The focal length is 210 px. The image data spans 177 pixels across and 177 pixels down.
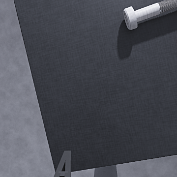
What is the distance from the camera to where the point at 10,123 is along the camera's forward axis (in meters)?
1.256

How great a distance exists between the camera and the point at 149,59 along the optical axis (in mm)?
403

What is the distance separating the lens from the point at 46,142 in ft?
4.083

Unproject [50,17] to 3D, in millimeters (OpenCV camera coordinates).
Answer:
(-74, -140, 412)

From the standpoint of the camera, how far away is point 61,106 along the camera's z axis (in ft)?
1.381

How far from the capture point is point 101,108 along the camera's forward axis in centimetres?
41.5

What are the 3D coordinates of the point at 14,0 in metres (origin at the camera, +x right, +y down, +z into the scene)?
(-0.149, -0.178, 0.416)

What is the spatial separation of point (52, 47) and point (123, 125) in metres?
0.204

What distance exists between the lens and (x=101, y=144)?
41.9 cm

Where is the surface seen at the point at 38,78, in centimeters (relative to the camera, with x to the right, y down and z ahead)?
(-10.2, -2.1, 42.1)

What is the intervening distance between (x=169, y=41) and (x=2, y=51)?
1.074m

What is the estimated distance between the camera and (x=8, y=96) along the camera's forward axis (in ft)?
4.092

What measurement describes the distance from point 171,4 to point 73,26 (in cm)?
17.2

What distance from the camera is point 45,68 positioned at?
16.50 inches

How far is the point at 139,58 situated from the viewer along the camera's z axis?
404mm
